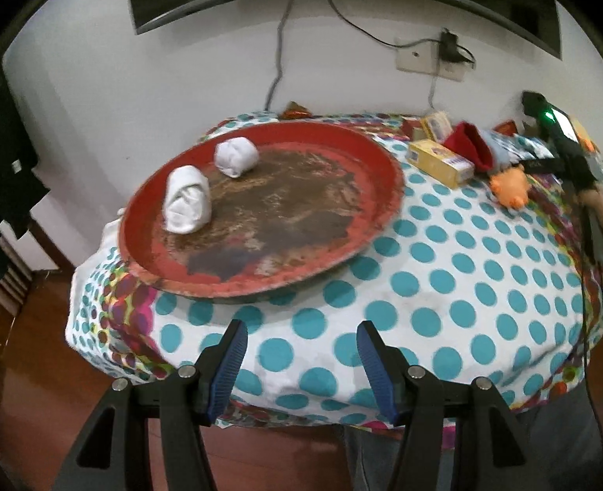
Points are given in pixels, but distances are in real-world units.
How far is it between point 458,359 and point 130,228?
33.1 centimetres

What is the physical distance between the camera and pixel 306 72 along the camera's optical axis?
41.6 centimetres

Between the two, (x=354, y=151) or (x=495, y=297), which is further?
(x=354, y=151)

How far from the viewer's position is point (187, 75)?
40.6 centimetres

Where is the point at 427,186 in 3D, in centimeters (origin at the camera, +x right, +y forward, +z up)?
(15.6, 26.3, 7.5)

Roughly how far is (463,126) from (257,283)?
0.298m

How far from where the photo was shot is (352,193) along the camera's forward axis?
26.0 centimetres

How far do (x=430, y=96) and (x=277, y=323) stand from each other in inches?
22.47

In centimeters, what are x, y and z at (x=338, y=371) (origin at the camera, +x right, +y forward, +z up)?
(2.4, 13.6, -7.9)

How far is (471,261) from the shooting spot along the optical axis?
0.592ft

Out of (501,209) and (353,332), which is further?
(501,209)

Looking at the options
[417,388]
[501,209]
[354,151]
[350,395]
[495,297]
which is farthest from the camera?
[354,151]

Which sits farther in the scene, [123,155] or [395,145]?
[123,155]

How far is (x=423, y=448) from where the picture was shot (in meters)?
0.038

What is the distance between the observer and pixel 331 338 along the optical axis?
15.2 cm

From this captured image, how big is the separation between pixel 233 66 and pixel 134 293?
48.5cm

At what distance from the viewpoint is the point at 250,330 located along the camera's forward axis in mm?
161

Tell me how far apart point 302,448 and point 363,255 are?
2.302 ft

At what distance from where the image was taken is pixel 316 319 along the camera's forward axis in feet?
0.536

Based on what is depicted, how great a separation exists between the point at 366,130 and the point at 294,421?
0.519m

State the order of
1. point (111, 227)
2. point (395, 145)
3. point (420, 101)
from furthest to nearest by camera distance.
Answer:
point (111, 227) → point (420, 101) → point (395, 145)

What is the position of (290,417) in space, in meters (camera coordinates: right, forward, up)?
(-0.016, 0.294, -0.256)

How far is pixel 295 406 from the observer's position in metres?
0.150
